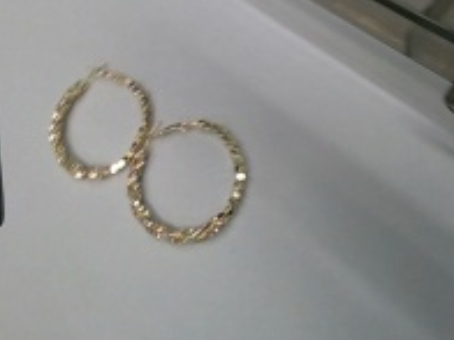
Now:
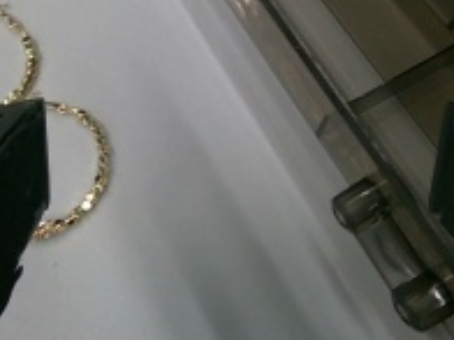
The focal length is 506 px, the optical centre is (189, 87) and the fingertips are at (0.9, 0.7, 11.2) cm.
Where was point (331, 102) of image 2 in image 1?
[408, 19]
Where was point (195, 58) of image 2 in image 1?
[274, 39]
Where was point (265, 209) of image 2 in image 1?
[384, 138]
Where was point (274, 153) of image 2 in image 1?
[376, 86]
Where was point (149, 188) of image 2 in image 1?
[283, 159]
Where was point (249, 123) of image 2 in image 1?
[342, 71]
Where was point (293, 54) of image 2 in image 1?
out of view
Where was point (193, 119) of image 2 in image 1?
[294, 88]
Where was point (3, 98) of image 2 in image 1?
[133, 137]
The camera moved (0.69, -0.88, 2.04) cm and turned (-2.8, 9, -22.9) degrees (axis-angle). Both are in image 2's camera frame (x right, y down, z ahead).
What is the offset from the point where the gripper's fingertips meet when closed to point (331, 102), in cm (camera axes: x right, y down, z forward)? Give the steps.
In image 1: (408, 19)
Lens distortion: small
With the camera's turn undone = (408, 19) rotated by (2.8, -9, 22.9) degrees = (335, 70)
Shift in y = 70 - 102 = -32 px
Pixels from centre = 70 - 87 = -17 px
Depth = (focal length * move down - pixels from centre * move ahead) / shift = (506 * (-0.88) - (-17) * 2.04) / (-32) = (-445.28 - (-34.68)) / (-32) = -410.6 / (-32) = 12.8 cm
Right of the camera = (x - centre x) * depth / focal length = (331 - 189) * 12.8 / 506 = 3.6 cm
Down from the camera = (y - centre y) * depth / focal length = (102 - 87) * 12.8 / 506 = 0.4 cm
From the fingertips = (right, down, depth) - fingertips = (3.6, 0.4, 12.8) - (0.9, 0.7, 11.2) = (2.7, -0.3, 1.6) cm
Between the fingers? no
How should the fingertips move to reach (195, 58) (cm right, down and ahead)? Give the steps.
In image 1: (274, 39)
Lens distortion: small
With the camera's turn undone = (274, 39) rotated by (2.8, -9, 22.9) degrees = (213, 36)
Shift in y = 36 - 58 = -22 px
Pixels from centre = 36 - 87 = -51 px
Depth = (focal length * move down - pixels from centre * move ahead) / shift = (506 * (-0.88) - (-51) * 2.04) / (-22) = (-445.28 - (-104.04)) / (-22) = -341.24 / (-22) = 15.5 cm
Right of the camera = (x - centre x) * depth / focal length = (195 - 189) * 15.5 / 506 = 0.2 cm
Down from the camera = (y - centre y) * depth / focal length = (58 - 87) * 15.5 / 506 = -0.9 cm
From the fingertips = (right, down, depth) - fingertips = (0.2, -0.9, 15.5) - (0.9, 0.7, 11.2) = (-0.7, -1.6, 4.3) cm
Between the fingers? no
